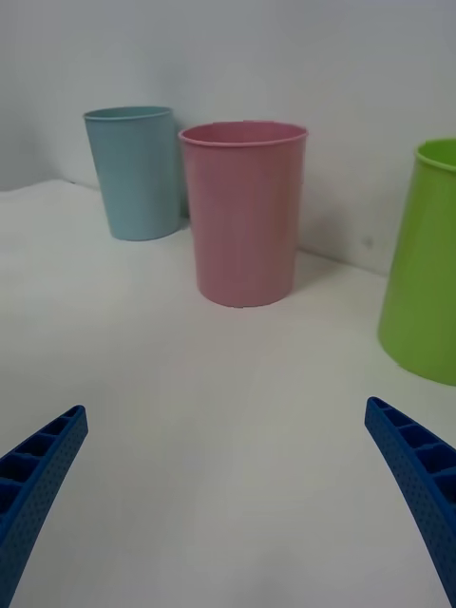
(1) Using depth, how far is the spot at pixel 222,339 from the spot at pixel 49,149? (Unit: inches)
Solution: Around 35.7 in.
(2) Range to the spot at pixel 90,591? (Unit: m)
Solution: Around 0.254 m.
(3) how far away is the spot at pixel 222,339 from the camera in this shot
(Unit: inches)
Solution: Around 18.8 in.
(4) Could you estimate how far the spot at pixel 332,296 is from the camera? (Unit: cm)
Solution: Around 55.5 cm.
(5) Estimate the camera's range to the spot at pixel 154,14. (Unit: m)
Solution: Around 0.647 m.
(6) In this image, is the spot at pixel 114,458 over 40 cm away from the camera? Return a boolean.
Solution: False
